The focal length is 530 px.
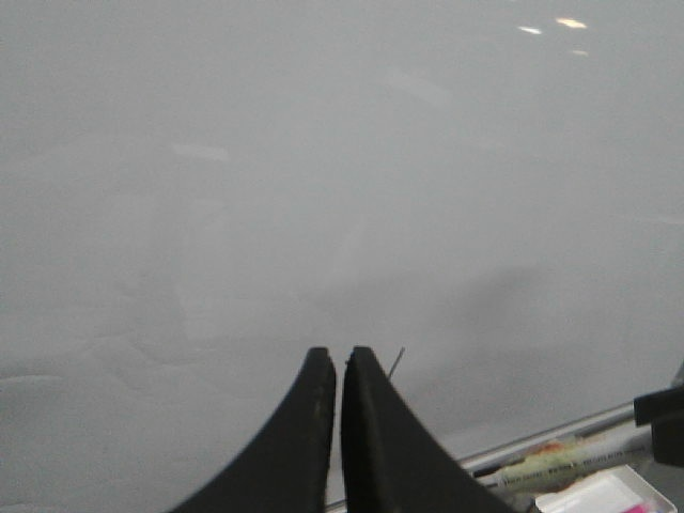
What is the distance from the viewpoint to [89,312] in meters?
0.296

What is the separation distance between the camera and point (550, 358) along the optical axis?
0.528 m

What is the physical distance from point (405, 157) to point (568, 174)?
168 millimetres

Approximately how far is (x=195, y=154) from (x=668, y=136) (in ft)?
1.403

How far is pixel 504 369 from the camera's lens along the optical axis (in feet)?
1.644

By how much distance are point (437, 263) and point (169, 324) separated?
0.203 meters

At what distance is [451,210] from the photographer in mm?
397

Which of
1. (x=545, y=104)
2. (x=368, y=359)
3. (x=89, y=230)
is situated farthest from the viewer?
(x=545, y=104)

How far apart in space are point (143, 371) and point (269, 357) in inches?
3.26

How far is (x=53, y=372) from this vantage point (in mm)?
302

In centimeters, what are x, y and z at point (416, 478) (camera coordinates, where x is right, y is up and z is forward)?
(1.0, -3.1, 6.8)

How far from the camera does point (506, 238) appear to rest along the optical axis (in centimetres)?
43.6

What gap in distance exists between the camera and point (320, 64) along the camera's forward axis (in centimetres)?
30.6

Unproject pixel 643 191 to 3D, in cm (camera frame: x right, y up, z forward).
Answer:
(28.2, 4.1, 49.7)

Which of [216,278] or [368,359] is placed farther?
[216,278]

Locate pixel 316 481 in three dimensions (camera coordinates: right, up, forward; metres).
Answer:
(-0.003, -0.031, 0.067)

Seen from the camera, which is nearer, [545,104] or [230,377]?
[230,377]

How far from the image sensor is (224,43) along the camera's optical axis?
27.8 cm

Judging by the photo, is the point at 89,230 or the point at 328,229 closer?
the point at 89,230

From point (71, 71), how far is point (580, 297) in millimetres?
465

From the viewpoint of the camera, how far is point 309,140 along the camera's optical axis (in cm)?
31.9

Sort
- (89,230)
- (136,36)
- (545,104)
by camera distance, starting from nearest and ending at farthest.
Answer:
(136,36) → (89,230) → (545,104)

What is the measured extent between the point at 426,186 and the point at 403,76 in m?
0.081
